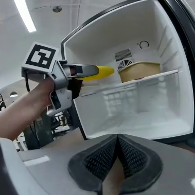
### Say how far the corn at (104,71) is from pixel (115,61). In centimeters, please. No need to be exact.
They're about 20 centimeters apart.

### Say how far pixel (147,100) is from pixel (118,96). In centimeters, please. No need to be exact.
They're about 16 centimeters apart.

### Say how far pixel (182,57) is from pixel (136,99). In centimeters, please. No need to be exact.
They're about 30 centimeters apart.

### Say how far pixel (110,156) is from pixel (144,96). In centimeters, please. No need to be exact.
They're about 36 centimeters apart.

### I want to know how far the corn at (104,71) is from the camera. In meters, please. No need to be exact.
0.25 meters from the camera.

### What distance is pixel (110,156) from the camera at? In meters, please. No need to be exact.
Close to 0.09 meters.

